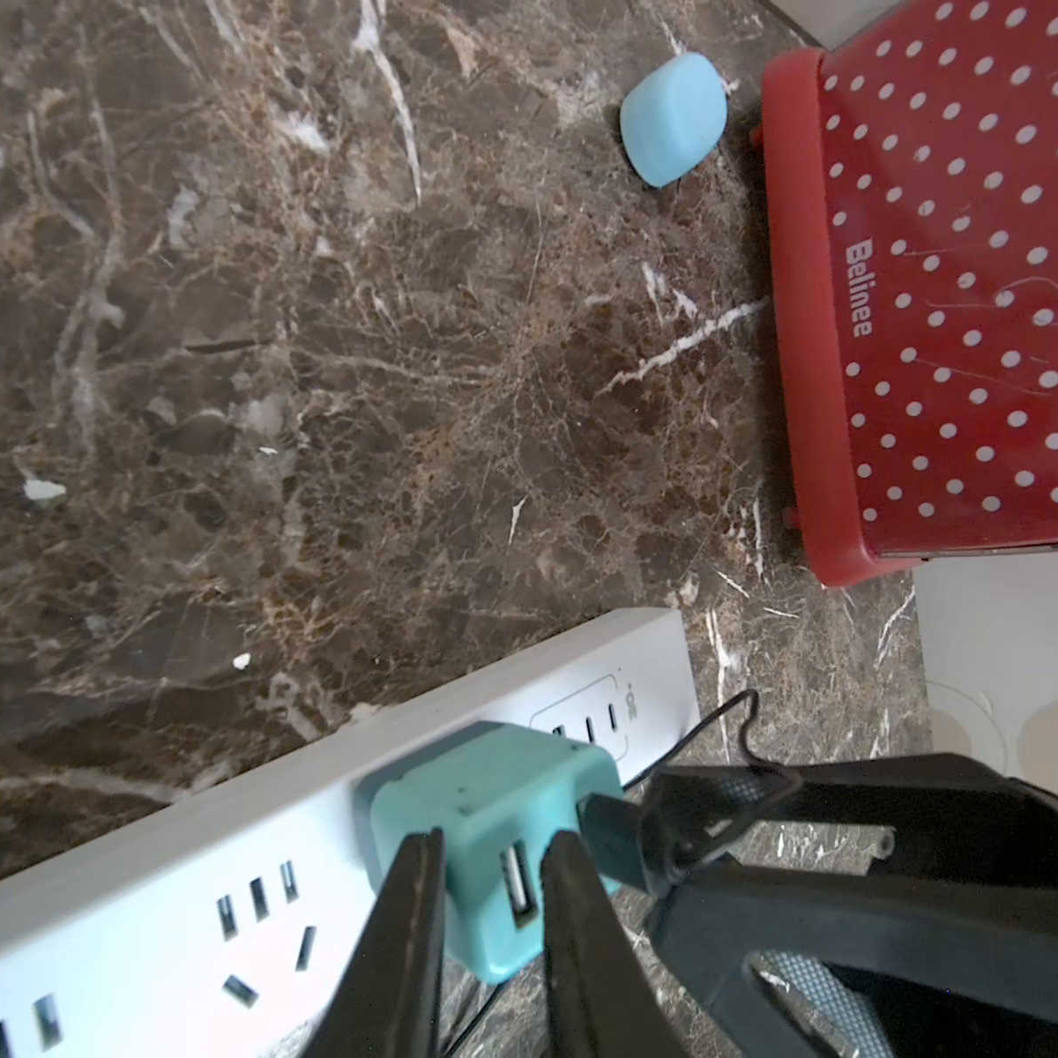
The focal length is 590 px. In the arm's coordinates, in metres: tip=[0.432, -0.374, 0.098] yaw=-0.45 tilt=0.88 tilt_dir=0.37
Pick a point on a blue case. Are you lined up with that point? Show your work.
Blue case: at (672, 120)
Where the gripper would land if lowered vertically: (461, 848)
Gap right in the image ≈ 0.142 m
Gap up in the image ≈ 0.231 m
Image right, in the arm's axes = (cos(yaw), sin(yaw)) = (cos(-0.45), sin(-0.45)) = (0.900, -0.435)
Image up, in the arm's axes = (-sin(yaw), cos(yaw)) = (0.435, 0.900)
Move = gap right × image right + gap up × image up = 0.142 × (0.900, -0.435) + 0.231 × (0.435, 0.900) = (0.228, 0.146) m
Goal = tip + move = (0.432, -0.374) + (0.228, 0.146) = (0.660, -0.228) m
Distance to move = √(0.228² + 0.146²) = 0.271 m
Lined up (within 0.02 m)? 0.271 ≥ 0.02, so no
